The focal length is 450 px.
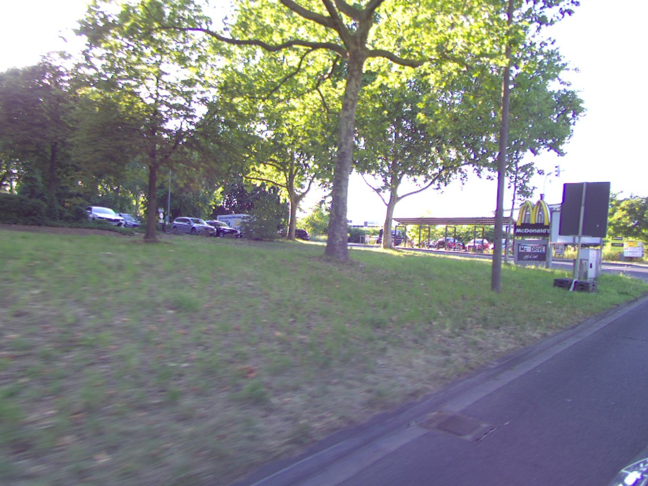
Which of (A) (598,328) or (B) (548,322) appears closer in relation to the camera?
(B) (548,322)

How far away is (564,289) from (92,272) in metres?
13.0

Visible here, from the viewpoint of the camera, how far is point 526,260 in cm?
2355

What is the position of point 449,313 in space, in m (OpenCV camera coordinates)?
(2.20, 1.20, 8.26)

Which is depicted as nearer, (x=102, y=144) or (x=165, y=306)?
(x=165, y=306)

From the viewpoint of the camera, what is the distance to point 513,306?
9.73m

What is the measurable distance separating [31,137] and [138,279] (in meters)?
21.1

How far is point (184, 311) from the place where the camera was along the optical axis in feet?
18.2

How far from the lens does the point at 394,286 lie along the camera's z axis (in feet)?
31.9

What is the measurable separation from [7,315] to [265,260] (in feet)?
19.0

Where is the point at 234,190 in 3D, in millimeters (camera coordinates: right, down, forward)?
(-13880, -7859, 68369)

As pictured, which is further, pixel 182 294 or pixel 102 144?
pixel 102 144

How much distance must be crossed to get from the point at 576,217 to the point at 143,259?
516 inches

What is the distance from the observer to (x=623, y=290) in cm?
1487

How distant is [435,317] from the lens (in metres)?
7.75

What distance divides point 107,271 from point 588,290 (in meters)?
12.9

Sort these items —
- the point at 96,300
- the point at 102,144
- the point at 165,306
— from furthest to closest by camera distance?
the point at 102,144 > the point at 165,306 > the point at 96,300

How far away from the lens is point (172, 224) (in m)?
35.4

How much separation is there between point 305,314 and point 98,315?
9.63ft

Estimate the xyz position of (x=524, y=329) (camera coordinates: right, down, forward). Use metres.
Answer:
(3.20, 1.33, 7.66)

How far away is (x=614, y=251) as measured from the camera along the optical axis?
43.4m

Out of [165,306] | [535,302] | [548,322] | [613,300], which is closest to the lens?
[165,306]

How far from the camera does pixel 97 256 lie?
692cm
